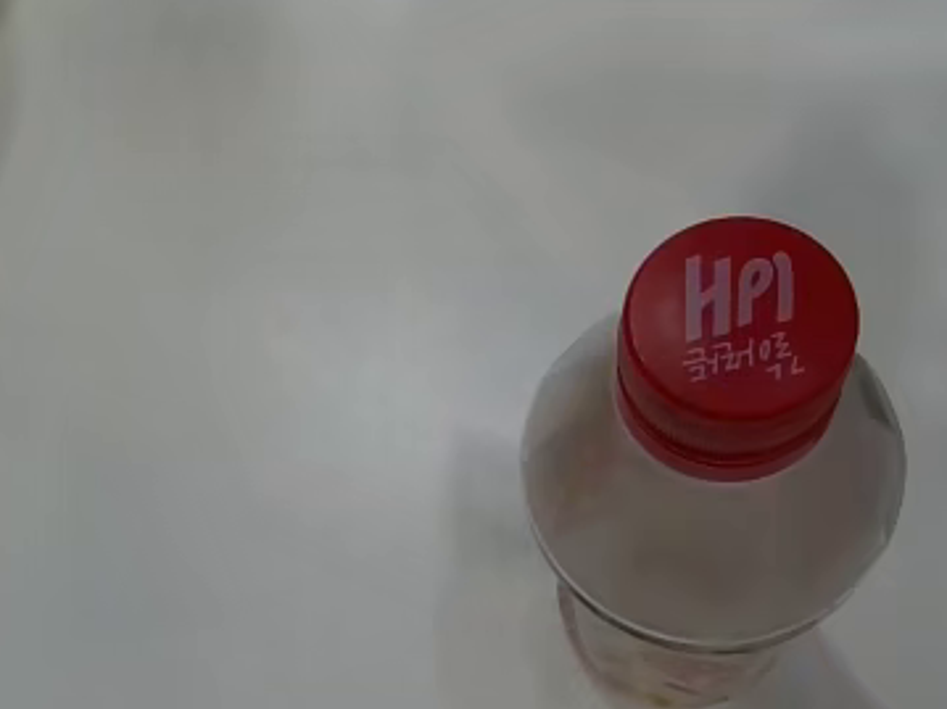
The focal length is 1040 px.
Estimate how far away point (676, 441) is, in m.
0.141
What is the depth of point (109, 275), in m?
0.403
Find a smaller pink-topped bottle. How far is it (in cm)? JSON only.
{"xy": [687, 488], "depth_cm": 15.7}
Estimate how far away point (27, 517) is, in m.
0.377
